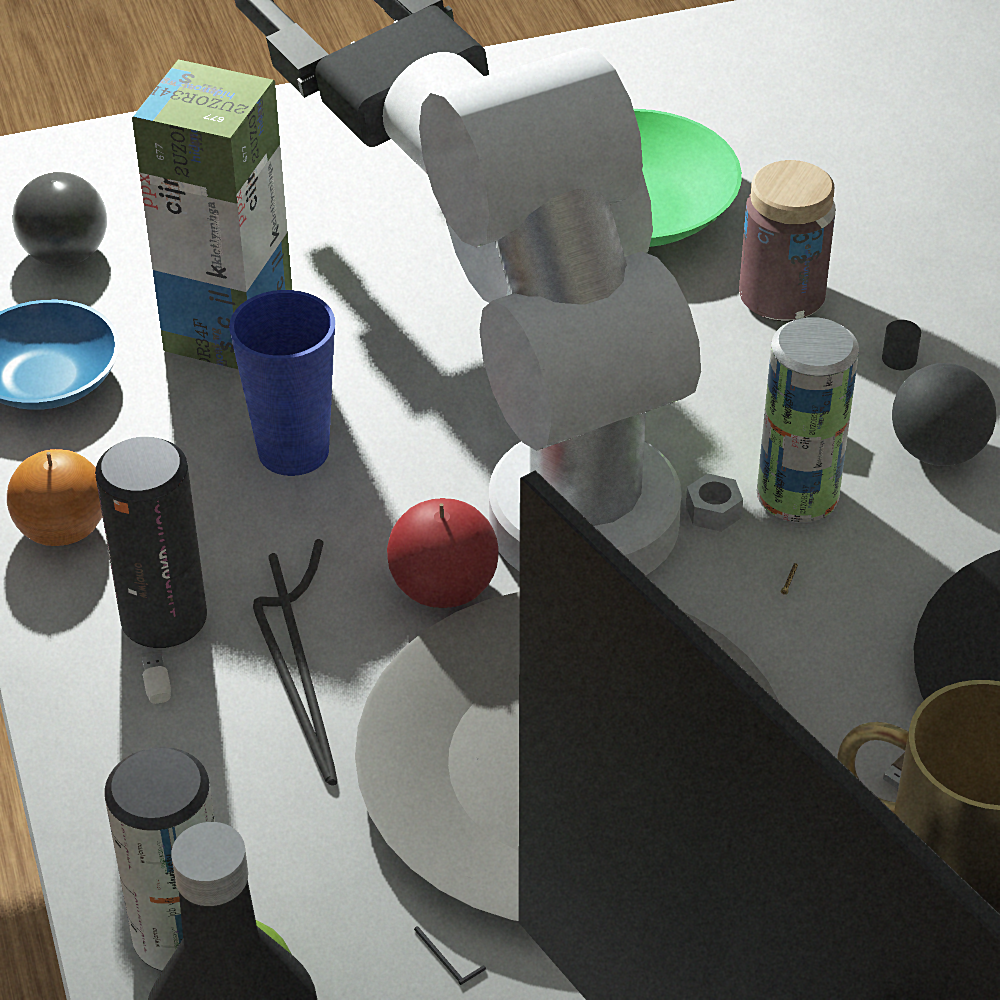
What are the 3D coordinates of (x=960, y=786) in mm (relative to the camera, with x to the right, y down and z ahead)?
(261, 162, 1358)

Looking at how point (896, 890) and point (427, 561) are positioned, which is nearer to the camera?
point (896, 890)

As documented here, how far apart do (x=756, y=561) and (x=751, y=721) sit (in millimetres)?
595

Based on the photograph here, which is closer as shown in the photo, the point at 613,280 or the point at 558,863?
the point at 558,863

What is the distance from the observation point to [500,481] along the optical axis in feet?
4.960

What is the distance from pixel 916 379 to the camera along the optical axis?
1542 millimetres

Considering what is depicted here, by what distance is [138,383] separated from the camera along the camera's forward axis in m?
1.631

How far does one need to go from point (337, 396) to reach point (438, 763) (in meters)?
0.330

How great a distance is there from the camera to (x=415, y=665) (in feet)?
4.691

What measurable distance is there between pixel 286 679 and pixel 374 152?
532 millimetres

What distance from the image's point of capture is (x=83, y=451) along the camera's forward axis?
1.583 metres

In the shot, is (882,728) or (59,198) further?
(59,198)

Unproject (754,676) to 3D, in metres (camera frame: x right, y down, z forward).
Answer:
(0.151, 0.104, 1.421)

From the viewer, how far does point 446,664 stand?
1.434 meters

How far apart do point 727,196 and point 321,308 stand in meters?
0.361

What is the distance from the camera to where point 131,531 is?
138.4cm

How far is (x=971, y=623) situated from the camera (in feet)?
4.782
